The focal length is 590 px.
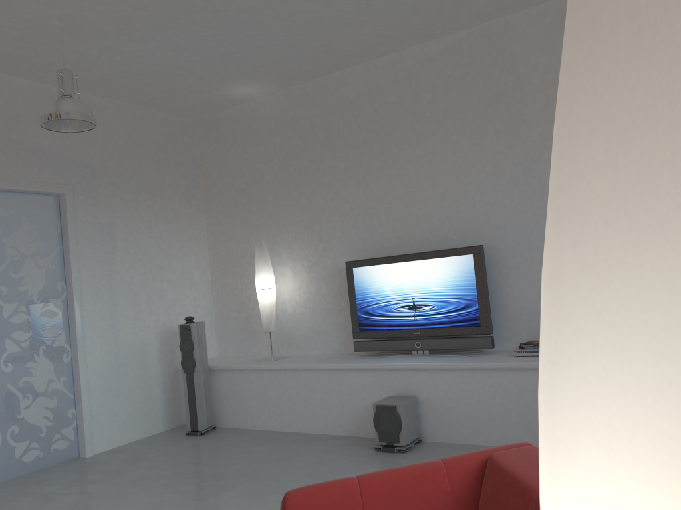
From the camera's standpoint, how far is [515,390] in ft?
14.6

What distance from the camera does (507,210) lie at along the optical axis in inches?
199

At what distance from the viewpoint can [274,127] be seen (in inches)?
254

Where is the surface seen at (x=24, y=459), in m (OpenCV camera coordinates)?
(-2.72, 1.76, 5.07)

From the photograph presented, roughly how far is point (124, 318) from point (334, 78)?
127 inches

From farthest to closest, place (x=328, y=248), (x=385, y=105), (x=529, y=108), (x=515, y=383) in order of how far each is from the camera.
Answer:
(x=328, y=248)
(x=385, y=105)
(x=529, y=108)
(x=515, y=383)

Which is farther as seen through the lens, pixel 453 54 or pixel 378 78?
pixel 378 78

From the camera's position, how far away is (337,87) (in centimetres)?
599

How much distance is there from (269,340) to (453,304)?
233 cm

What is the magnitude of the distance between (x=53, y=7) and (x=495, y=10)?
3.41m

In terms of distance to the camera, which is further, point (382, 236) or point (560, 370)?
point (382, 236)

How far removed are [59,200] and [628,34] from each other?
6.03 metres

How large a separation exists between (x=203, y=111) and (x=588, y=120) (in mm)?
6923

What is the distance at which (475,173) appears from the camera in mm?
5207

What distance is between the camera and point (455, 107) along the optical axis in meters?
5.30

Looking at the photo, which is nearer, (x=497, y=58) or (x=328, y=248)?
(x=497, y=58)

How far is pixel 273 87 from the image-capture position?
624cm

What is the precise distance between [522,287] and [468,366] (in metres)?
0.90

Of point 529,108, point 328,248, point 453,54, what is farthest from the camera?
point 328,248

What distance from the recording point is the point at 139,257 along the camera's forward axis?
20.3ft

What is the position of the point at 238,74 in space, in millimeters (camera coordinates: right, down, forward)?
(-1001, -1770, 5782)

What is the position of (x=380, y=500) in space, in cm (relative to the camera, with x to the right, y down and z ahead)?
(14, 83, 199)

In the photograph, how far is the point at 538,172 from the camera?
4916mm
